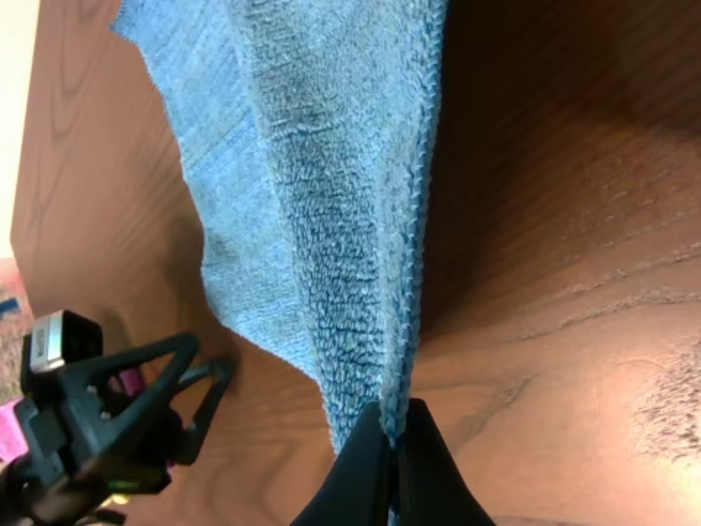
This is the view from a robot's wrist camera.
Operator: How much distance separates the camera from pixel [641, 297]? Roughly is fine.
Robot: 142 millimetres
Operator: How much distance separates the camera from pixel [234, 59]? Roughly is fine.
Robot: 275 millimetres
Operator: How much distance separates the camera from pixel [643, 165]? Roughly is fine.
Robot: 135 millimetres
